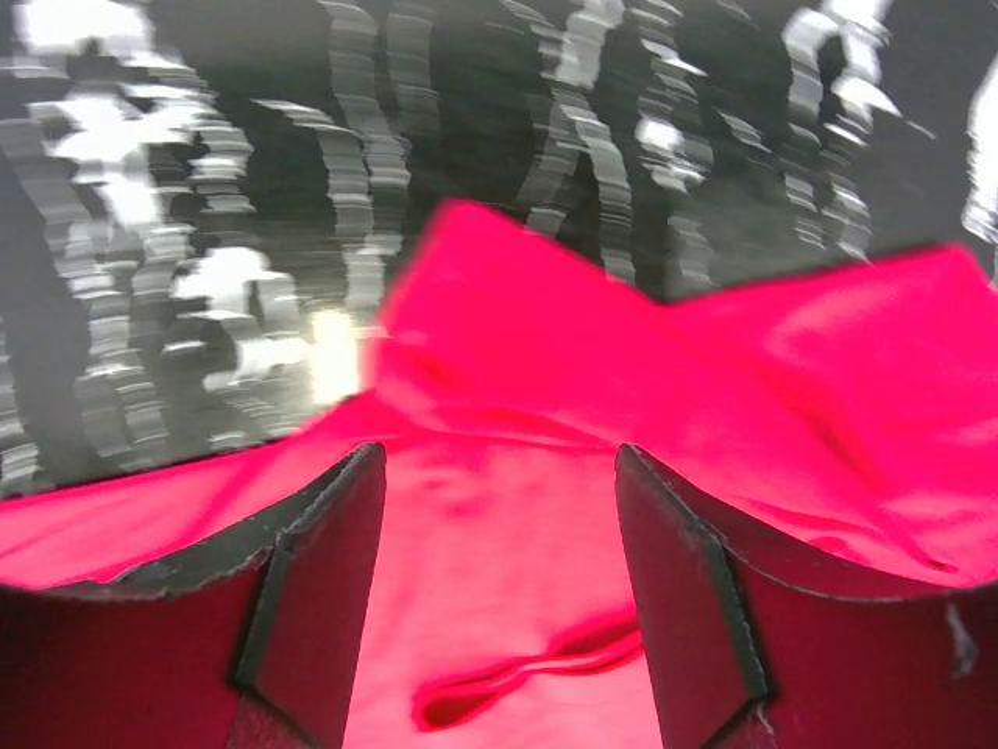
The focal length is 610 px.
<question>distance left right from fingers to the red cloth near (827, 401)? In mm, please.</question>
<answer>Right 98 millimeters.</answer>
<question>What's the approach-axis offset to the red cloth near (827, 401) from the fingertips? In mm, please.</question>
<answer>31 millimeters.</answer>
